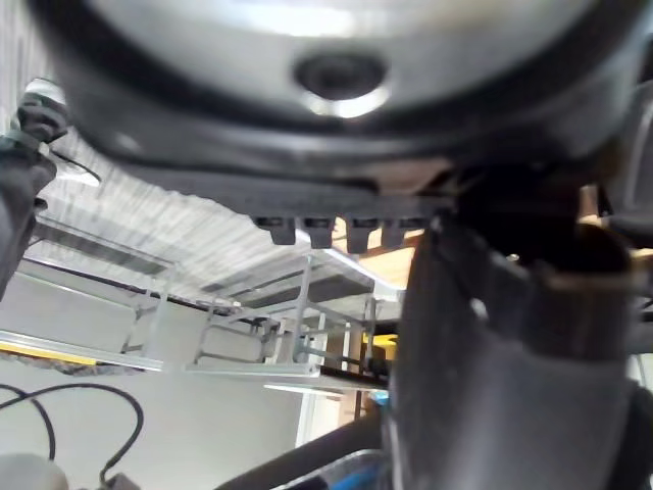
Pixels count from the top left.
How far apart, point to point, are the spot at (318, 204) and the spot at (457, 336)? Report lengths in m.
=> 0.040 metres
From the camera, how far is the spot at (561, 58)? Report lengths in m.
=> 0.040 metres
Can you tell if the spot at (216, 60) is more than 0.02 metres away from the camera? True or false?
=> true
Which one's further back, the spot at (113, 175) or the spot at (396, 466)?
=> the spot at (113, 175)
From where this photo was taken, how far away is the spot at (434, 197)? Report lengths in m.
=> 0.063 metres
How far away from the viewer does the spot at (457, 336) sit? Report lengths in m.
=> 0.055 metres
